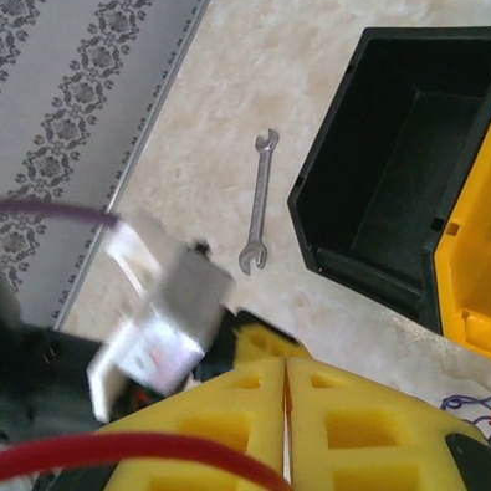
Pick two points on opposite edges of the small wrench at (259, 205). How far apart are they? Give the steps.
Physical size ≈ 13.6 cm
Opposite edges: (252, 258), (271, 128)
Size in pixels = √((271 - 252)² + (258 - 128)²) = 131 px
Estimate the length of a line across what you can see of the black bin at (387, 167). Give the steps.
Physical size ≈ 18.1 cm
Opposite edges: (357, 291), (433, 28)
Size in pixels = √((433 - 357)² + (291 - 28)²) = 274 px
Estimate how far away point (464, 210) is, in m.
0.257
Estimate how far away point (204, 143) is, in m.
0.586
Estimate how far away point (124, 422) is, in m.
0.067
